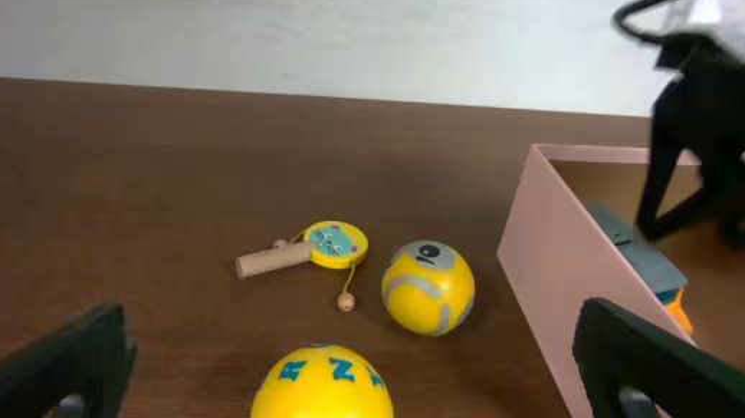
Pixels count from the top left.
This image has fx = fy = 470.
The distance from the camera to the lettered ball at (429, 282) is twenty-seven centimetres.
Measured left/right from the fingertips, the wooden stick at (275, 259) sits six centimetres left.
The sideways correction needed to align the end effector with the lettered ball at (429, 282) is four centimetres right.
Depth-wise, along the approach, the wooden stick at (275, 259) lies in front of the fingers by twenty centimetres.
